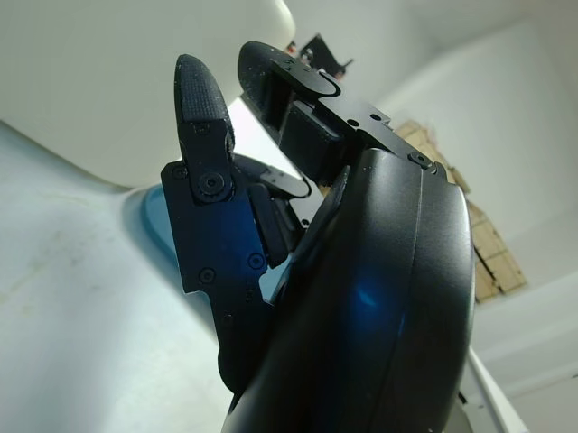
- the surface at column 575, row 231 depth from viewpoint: 308.3 centimetres.
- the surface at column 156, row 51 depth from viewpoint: 14.2 centimetres.
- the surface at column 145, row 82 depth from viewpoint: 15.1 centimetres.
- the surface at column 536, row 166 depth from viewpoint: 307.6 centimetres.
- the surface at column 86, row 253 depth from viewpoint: 15.2 centimetres.
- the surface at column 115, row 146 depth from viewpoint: 17.1 centimetres.
